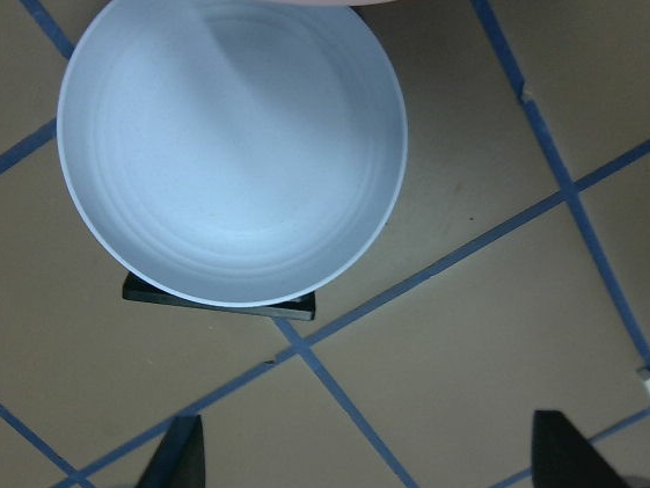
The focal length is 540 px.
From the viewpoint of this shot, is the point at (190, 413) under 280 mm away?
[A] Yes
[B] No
[B] No
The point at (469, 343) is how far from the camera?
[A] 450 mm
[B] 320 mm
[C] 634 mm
[A] 450 mm
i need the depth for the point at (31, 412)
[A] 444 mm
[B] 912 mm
[A] 444 mm
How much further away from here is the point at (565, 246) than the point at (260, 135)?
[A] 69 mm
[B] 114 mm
[A] 69 mm
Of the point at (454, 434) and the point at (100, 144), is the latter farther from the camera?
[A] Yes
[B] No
[B] No
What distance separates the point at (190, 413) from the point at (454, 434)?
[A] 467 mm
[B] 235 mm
[B] 235 mm
